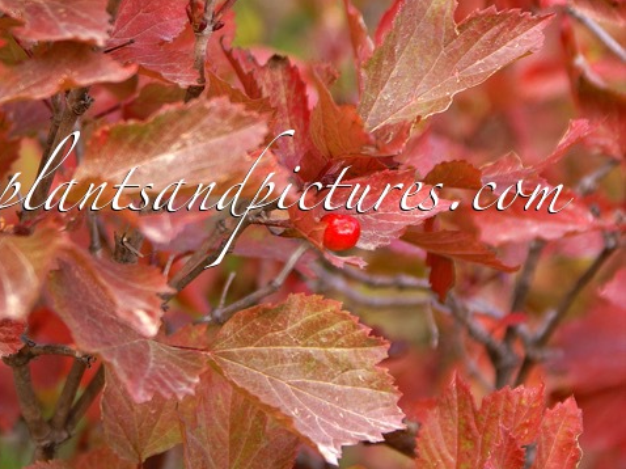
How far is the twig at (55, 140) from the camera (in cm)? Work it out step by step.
Edge pixels: (88, 89), (29, 204)
Physical size ≈ 4.1 cm
Apparent size = √((88 − 29)² + (204 − 89)²) = 129 px
Focal length ≈ 2610 px
Depth = focal length × physical size ÷ apparent size = 2610 × 4.1 ÷ 129 = 83.0 cm
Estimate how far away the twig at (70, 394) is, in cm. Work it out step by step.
Edge pixels: (86, 359), (59, 430)
Physical size ≈ 2.3 cm
Apparent size = √((86 − 59)² + (430 − 359)²) = 76 px
Depth = focal length × physical size ÷ apparent size = 2610 × 2.3 ÷ 76 = 79.0 cm
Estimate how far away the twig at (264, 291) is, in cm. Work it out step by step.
Edge pixels: (206, 323), (308, 245)
Physical size ≈ 4.0 cm
Apparent size = √((308 − 206)² + (323 − 245)²) = 128 px
Depth = focal length × physical size ÷ apparent size = 2610 × 4.0 ÷ 128 = 81.6 cm
